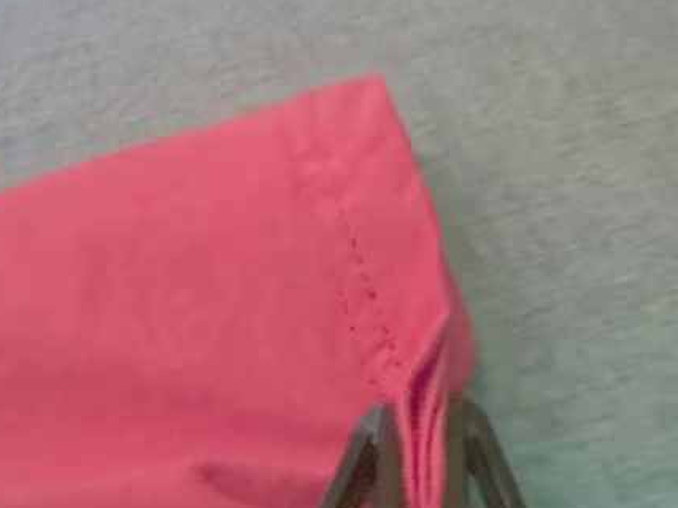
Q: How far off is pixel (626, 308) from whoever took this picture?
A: I'd say 0.117 m.
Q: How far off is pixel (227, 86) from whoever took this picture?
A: I'd say 0.165 m.
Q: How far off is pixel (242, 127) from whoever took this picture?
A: I'd say 0.142 m.
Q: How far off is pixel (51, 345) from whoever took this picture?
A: I'd say 0.122 m.
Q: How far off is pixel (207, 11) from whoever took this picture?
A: I'd say 0.185 m.
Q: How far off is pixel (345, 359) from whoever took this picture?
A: I'd say 0.112 m.
